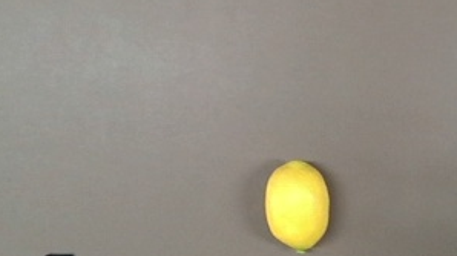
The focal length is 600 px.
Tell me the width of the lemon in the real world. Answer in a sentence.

The span of the lemon from edge to edge is 6.4 centimeters.

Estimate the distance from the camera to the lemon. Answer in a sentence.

The lemon sits 56.1 centimeters from the camera.

